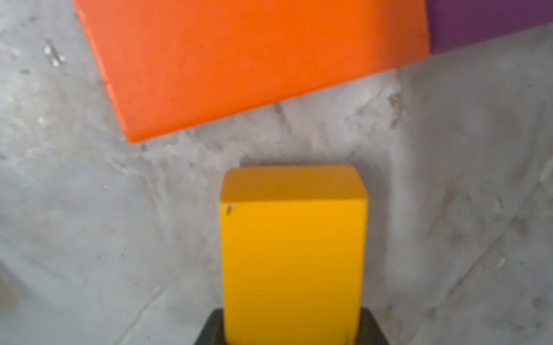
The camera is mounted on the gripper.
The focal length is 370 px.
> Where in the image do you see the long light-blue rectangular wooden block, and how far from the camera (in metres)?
Not found
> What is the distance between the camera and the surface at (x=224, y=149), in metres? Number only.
0.087
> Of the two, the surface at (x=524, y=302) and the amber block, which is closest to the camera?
amber block
